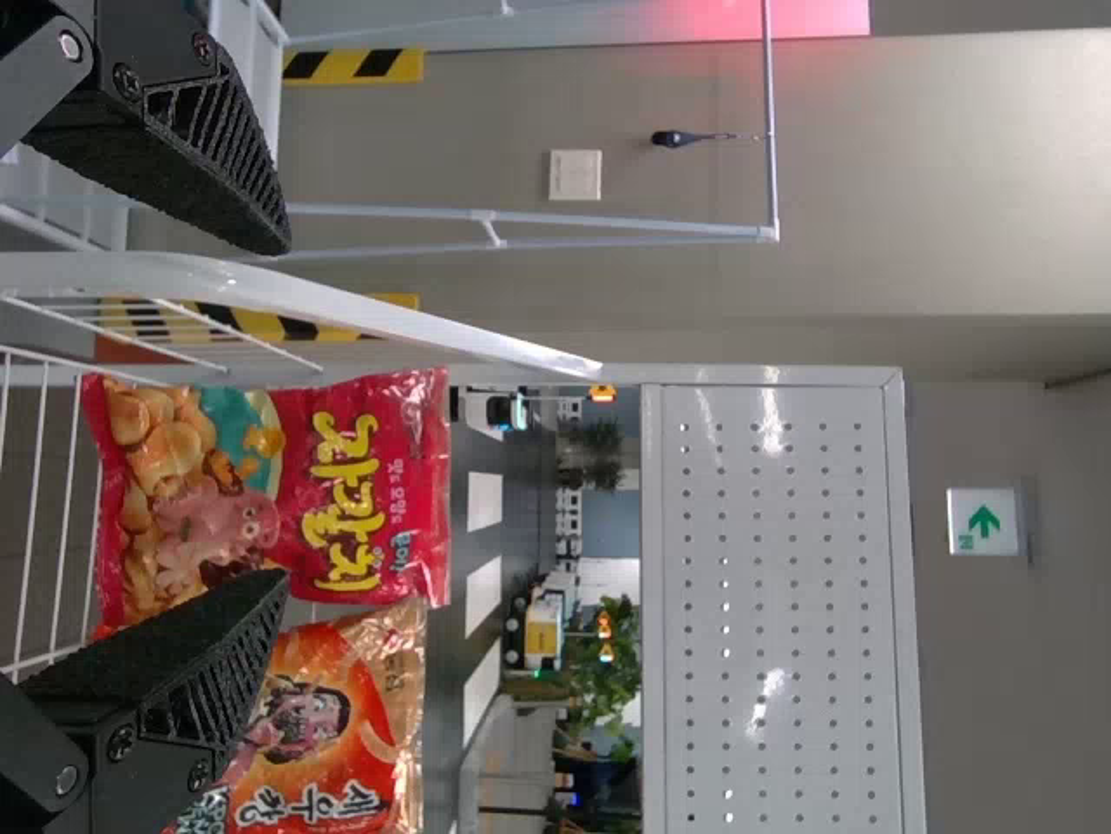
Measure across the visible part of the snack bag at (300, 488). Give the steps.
Physical size ≈ 21.8 cm
Endpoints: (102, 502), (448, 478)
Size in the image = √((448 − 102)² + (502 − 478)²) = 347 px
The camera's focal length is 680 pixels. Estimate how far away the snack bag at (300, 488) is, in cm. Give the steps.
Depth = focal length × physical size / size in the image = 680 × 21.8 / 347 = 42.7 cm
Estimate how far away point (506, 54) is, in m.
1.627
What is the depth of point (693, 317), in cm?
149.7
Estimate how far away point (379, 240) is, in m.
1.604
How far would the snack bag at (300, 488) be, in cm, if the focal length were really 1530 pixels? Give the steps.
Depth = focal length × physical size / size in the image = 1530 × 21.8 / 347 = 96.1 cm
